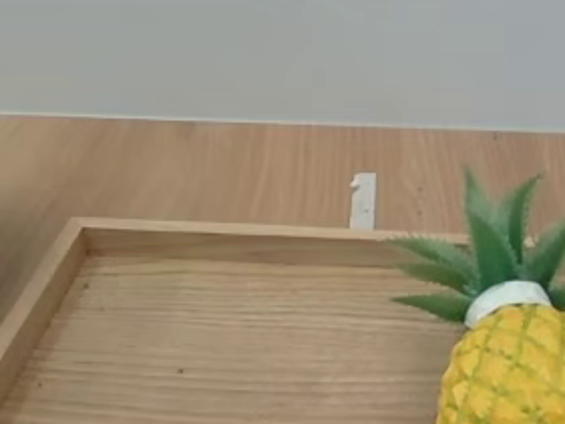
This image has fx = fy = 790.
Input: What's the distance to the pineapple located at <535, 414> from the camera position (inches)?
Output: approx. 8 in
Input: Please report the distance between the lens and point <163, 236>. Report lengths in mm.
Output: approx. 354 mm
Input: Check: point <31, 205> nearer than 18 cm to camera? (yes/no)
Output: no
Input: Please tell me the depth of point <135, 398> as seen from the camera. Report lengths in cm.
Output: approx. 29 cm
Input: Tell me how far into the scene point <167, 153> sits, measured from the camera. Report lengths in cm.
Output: approx. 46 cm
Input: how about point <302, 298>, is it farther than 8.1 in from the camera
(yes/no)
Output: yes
